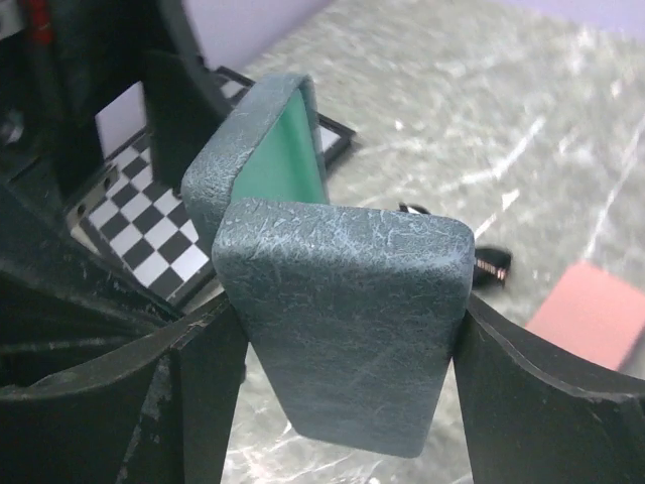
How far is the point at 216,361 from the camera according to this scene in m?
0.113

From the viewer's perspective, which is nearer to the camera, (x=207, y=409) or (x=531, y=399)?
(x=531, y=399)

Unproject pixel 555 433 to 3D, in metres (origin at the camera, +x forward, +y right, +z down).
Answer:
(0.060, 0.034, 0.028)

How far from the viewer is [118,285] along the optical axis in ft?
0.419

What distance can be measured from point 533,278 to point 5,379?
1.243ft

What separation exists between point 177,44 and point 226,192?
0.091m

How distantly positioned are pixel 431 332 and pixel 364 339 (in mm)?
20

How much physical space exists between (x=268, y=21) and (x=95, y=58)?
0.676 m

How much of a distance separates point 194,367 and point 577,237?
39.8cm

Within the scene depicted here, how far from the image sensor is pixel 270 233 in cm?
10.7

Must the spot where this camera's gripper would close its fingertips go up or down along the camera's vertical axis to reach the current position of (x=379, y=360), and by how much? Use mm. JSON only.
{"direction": "down", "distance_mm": 19}

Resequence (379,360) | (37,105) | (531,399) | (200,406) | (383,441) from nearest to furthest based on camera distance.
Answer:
(531,399), (200,406), (379,360), (37,105), (383,441)

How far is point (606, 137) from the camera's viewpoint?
17.27 inches

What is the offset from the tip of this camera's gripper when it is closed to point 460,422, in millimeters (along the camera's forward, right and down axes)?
(194, 102, 128)

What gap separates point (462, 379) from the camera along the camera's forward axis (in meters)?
0.121

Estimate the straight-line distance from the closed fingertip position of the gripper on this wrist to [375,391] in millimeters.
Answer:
37

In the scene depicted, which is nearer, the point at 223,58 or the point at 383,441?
the point at 383,441

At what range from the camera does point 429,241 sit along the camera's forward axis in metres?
0.100

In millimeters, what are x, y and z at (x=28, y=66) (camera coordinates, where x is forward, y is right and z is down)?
(151, -96, -58)

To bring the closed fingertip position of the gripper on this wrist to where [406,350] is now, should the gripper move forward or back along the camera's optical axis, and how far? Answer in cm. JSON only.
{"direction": "back", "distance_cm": 2.3}

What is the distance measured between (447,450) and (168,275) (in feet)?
1.128

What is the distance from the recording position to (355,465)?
1.159ft

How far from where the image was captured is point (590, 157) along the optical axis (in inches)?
17.00

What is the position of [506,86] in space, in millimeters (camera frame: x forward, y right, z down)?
(526, 230, -195)

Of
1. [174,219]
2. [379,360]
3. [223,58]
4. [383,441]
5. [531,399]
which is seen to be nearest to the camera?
[531,399]

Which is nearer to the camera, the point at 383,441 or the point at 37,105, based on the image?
the point at 37,105

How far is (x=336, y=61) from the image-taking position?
66.8cm
